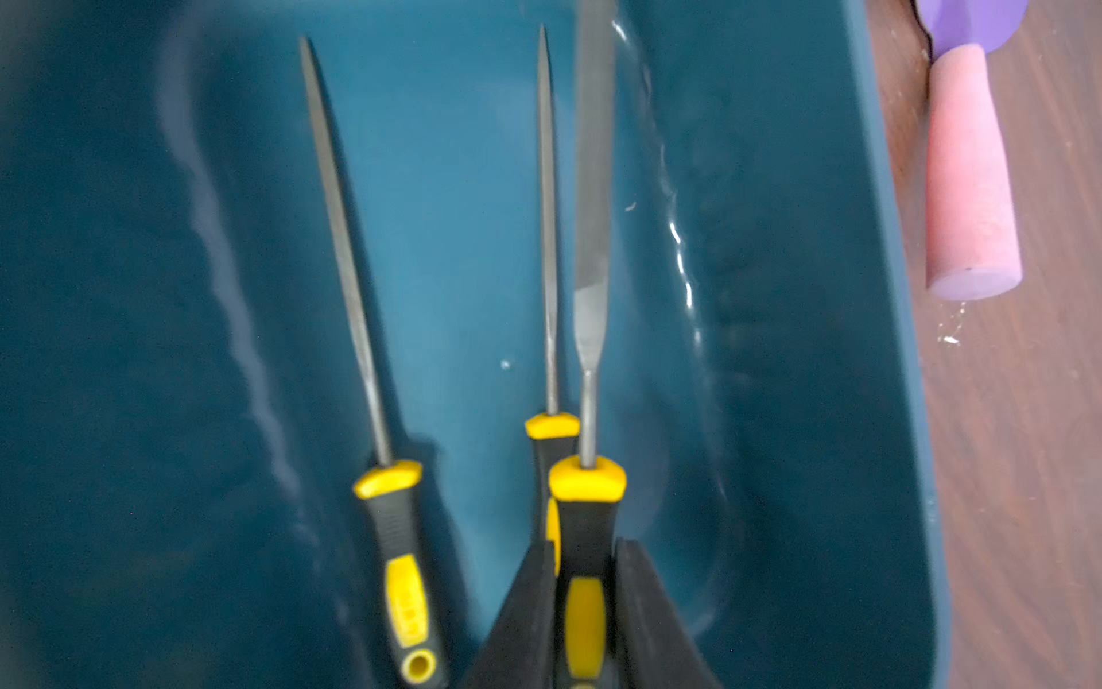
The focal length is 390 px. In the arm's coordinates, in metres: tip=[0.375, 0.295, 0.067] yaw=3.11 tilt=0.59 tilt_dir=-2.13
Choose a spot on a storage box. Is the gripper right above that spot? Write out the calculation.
Storage box: at (775, 299)
Going straight down, the gripper lands at: (542, 515)
Offset right in the picture ≈ 0.057 m
Offset up in the picture ≈ 0.065 m
Picture right, in the arm's axes = (cos(yaw), sin(yaw)) = (cos(3.11), sin(3.11)) = (-1.000, 0.032)
Picture up, in the arm's axes = (-sin(yaw), cos(yaw)) = (-0.032, -1.000)
Move = offset right × picture right + offset up × picture up = 0.057 × (-1.000, 0.032) + 0.065 × (-0.032, -1.000) = (-0.059, -0.063) m
New position = tip + move = (0.375, 0.295) + (-0.059, -0.063) = (0.316, 0.232) m
Distance to move = √((-0.059)² + (-0.063)²) = 0.086 m
Lined up (within 0.02 m)? 0.086 ≥ 0.02, so no
